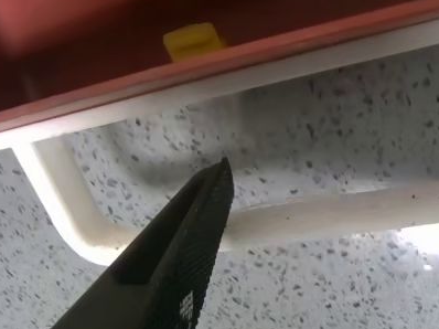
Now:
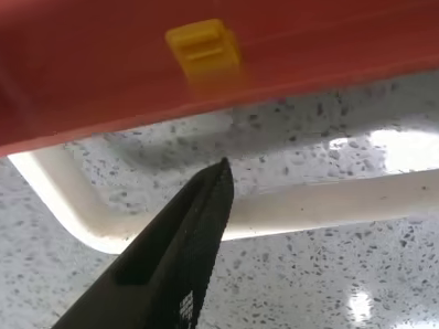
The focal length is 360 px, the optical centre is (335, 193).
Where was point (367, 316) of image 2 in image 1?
out of view
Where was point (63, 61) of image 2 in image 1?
hidden
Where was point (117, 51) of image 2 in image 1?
hidden
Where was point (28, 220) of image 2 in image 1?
out of view
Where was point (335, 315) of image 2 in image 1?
out of view
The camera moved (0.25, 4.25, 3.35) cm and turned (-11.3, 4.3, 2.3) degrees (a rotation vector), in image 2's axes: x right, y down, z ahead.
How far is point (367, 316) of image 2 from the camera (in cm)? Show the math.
Same point in image 1: out of view, so can't triangulate
Depth by eye ~ 20.5 cm
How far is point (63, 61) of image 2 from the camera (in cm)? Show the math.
Same point in image 1: hidden, so can't triangulate
Depth by eye ~ 13.0 cm
